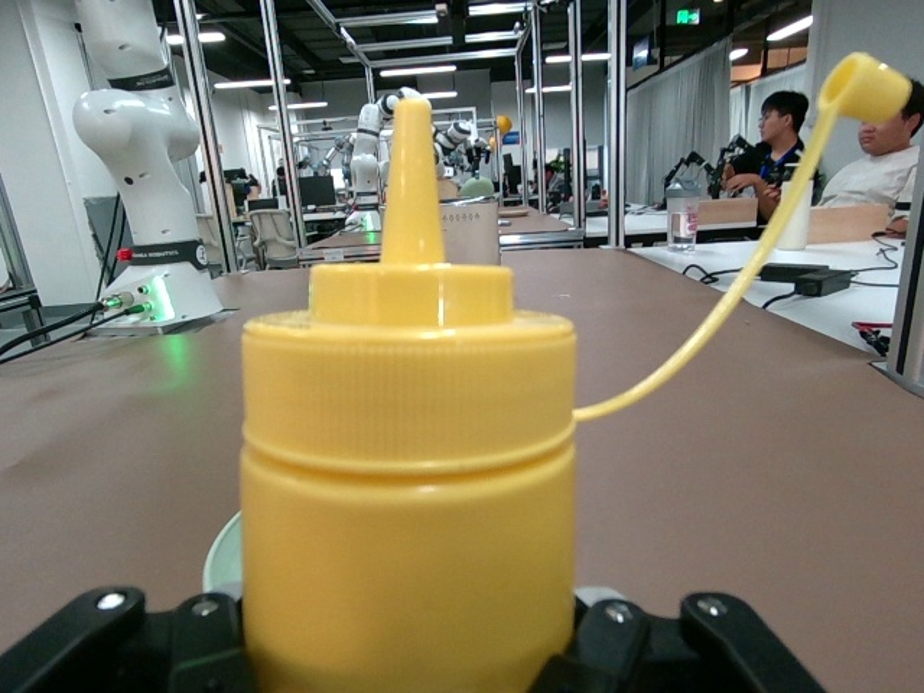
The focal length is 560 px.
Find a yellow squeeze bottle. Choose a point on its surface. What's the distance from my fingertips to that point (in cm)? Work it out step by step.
Where the fingertips would meet: pixel (428, 552), depth ≈ 16.4 cm
Yellow squeeze bottle: pixel (409, 454), depth ≈ 8.5 cm
Ahead = object depth − fingertip depth = 8.5 − 16.4 = -7.9 cm
Right of the fingertips ≈ 0.2 cm
Down from the fingertips ≈ -4.4 cm
Straight-line distance = √(ahead² + right² + down²) = √((-7.9)² + 0.2² + (-4.4)²) = 9.0 cm
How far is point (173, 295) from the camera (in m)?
0.983
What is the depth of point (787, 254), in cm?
137.4
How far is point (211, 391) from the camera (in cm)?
64.8
